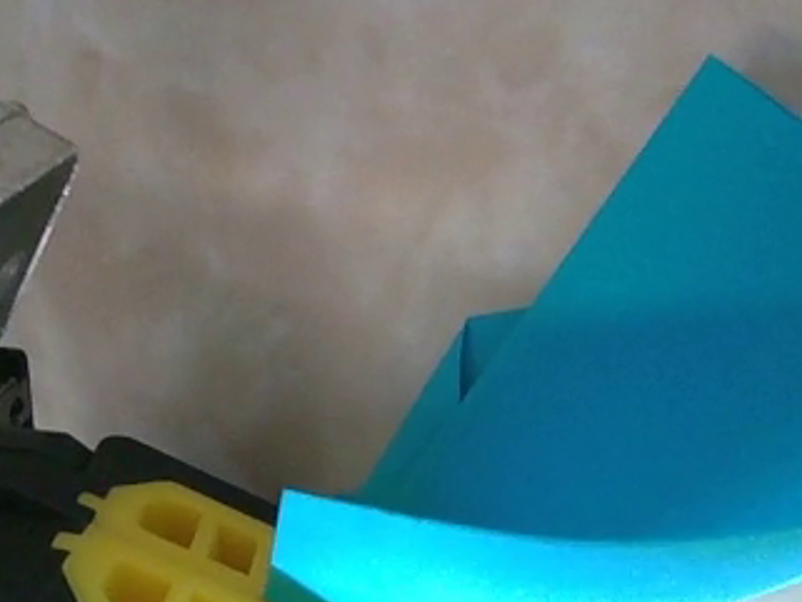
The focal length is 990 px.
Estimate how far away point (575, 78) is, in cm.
14.8
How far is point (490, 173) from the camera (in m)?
0.158
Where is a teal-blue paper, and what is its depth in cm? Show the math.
Pixel: (770, 380)
Edge pixels: (642, 154), (798, 578)
Apparent size = √((798 - 642)² + (578 - 154)²) = 452 px
Actual size ≈ 6.0 cm
Distance = focal length × actual size / apparent size = 990 × 6.0 / 452 = 13.1 cm
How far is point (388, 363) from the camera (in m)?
0.176
